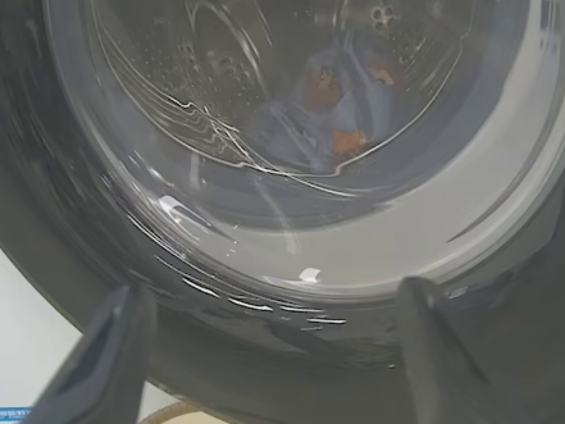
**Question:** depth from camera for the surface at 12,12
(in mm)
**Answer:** Its depth is about 354 millimeters.

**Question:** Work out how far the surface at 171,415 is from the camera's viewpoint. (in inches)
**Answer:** Depth: 20.8 inches.

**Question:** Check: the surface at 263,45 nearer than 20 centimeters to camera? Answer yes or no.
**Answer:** No

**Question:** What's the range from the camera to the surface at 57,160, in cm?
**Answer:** 38.5 centimeters.

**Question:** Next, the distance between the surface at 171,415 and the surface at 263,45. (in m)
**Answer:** Roughly 0.312 meters in a straight line.

